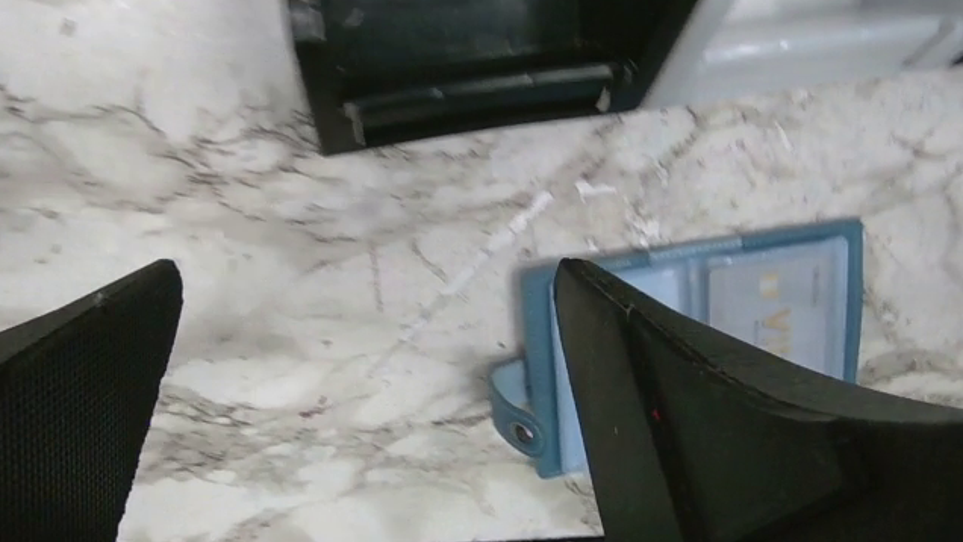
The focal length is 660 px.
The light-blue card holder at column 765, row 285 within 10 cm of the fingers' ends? No.
